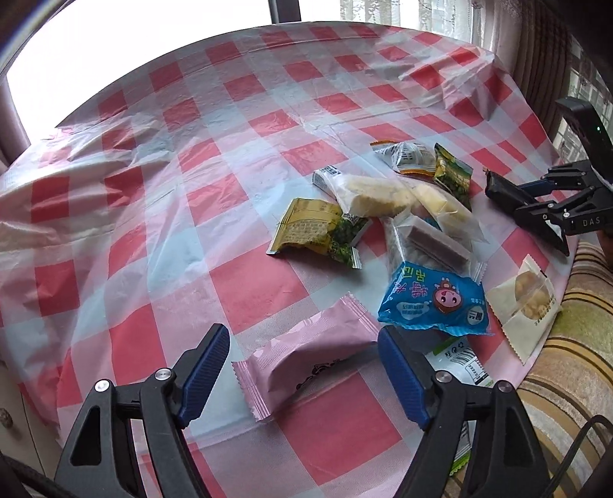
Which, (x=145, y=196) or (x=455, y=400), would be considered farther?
(x=145, y=196)

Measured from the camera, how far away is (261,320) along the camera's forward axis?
0.148 m

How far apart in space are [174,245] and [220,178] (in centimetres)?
9.1

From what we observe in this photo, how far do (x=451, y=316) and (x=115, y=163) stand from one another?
401 mm

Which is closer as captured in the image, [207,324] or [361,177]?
[207,324]

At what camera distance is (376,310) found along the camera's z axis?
14.4cm

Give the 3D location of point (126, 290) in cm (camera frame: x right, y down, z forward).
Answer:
(-15.7, 2.2, 16.9)

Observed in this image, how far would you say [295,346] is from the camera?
11.6cm

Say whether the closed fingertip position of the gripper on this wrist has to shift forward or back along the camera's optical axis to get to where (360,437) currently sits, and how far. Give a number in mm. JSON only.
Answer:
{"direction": "back", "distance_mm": 26}

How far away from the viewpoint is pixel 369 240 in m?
0.172

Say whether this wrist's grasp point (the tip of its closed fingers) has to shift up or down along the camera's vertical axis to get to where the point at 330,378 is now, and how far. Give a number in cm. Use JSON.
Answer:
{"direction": "down", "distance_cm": 3.1}

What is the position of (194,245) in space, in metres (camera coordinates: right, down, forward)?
(-0.092, -0.017, 0.186)

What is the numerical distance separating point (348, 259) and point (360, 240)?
0.031 metres

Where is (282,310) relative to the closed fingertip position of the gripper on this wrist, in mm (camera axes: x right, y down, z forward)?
(-12, -5, 20)

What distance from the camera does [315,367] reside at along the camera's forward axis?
121mm

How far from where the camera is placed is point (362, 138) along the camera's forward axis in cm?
25.2

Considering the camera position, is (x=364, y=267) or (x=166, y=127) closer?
(x=364, y=267)

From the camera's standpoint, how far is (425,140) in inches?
9.76

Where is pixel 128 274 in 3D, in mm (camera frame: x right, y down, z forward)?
(-163, 9, 178)

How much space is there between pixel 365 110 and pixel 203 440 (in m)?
0.422

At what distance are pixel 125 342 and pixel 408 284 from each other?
0.689 ft

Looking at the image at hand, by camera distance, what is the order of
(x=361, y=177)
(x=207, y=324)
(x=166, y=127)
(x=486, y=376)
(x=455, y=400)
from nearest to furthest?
1. (x=455, y=400)
2. (x=486, y=376)
3. (x=207, y=324)
4. (x=361, y=177)
5. (x=166, y=127)

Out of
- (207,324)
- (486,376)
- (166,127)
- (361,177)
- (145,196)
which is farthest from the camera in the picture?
(166,127)

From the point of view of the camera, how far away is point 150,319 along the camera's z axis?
0.153 m

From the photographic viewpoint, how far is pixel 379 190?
0.548 feet

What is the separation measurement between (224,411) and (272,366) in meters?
0.050

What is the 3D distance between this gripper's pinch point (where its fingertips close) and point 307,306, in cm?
2.2
